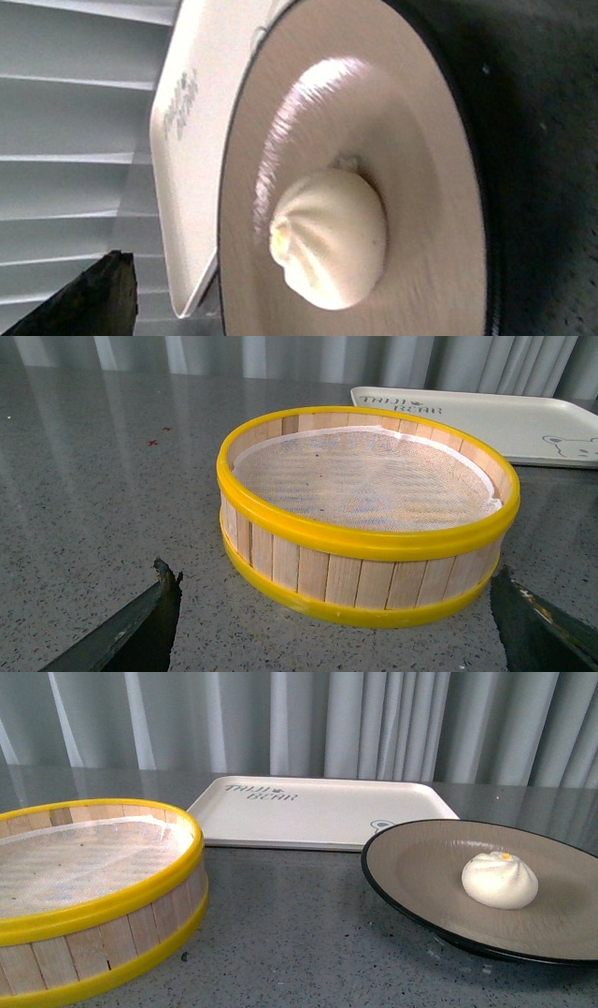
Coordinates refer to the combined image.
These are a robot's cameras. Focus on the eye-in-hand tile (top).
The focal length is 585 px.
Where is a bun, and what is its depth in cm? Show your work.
Location: (330, 233)
Edges: (328, 168), (328, 310)
Apparent size = 310 - 168 = 142 px
Physical size ≈ 5.8 cm
Depth = focal length × physical size / apparent size = 585 × 5.8 / 142 = 23.9 cm
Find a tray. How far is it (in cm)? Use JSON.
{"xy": [222, 29], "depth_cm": 50.4}
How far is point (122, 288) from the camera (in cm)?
9.7
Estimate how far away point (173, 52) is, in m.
0.651
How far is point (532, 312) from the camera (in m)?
0.195
